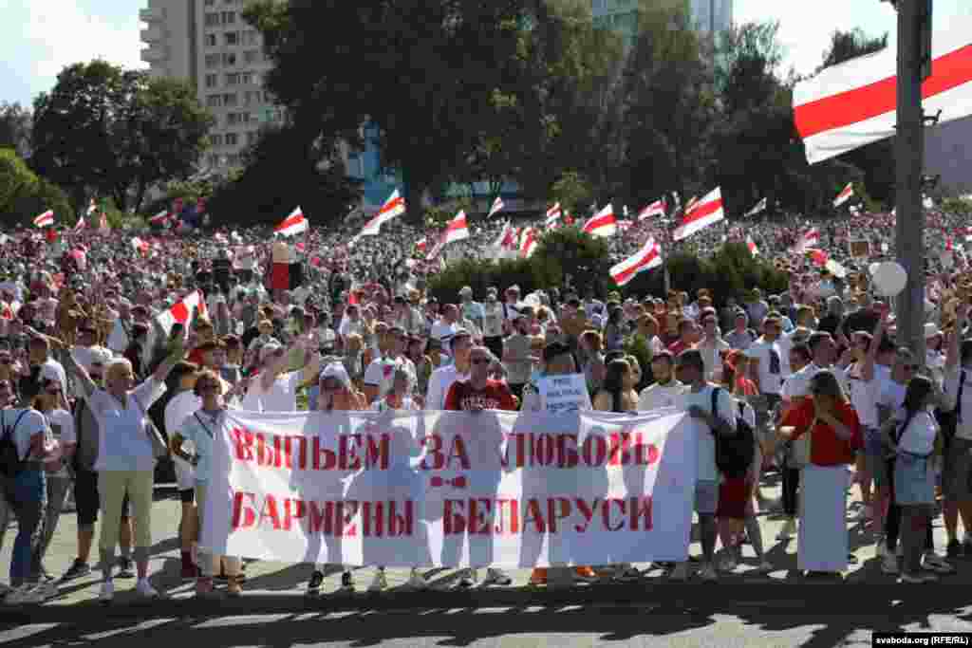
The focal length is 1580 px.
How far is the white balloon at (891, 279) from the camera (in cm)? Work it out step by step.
Edges: (871, 279), (907, 279)
Physical size ≈ 28.3 cm
Size in pixels = 907 − 871 = 36 px
Depth = focal length × physical size ÷ size in pixels = 1580 × 28.3 ÷ 36 = 1242.1 cm
